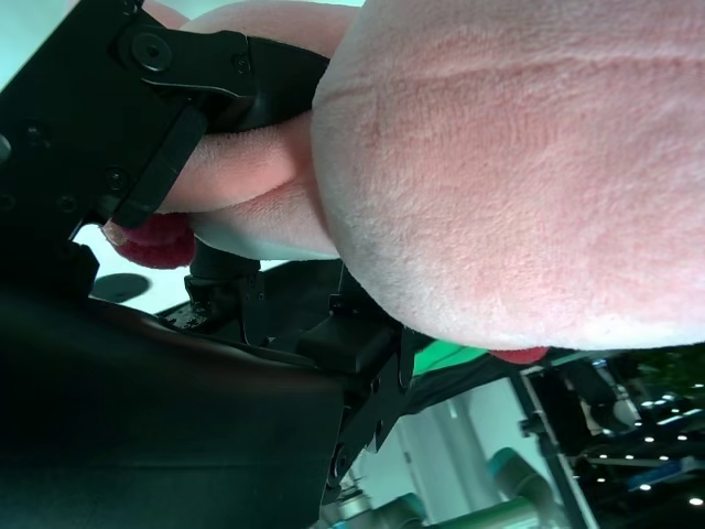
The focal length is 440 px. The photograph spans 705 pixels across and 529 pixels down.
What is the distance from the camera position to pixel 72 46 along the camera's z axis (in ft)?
0.198

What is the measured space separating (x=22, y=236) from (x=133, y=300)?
0.443 metres

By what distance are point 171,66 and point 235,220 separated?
31mm

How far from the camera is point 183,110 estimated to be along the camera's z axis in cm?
6.9

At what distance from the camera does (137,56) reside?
0.210 ft

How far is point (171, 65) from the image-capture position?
0.067 meters

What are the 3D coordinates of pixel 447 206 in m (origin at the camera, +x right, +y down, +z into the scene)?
(0.015, -0.010, 0.068)

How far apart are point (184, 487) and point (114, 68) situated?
6.2cm

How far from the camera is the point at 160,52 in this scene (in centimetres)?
6.6

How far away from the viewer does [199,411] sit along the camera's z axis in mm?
63

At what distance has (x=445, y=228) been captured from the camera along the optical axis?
0.070 metres

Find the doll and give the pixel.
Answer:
(485, 165)

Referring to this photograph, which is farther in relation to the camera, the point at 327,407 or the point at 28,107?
the point at 327,407

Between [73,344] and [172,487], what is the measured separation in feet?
0.079

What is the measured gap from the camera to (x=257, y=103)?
3.03 inches

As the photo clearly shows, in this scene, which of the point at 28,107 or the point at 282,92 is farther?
the point at 282,92

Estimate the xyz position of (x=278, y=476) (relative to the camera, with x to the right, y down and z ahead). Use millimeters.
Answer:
(-13, 35, 73)
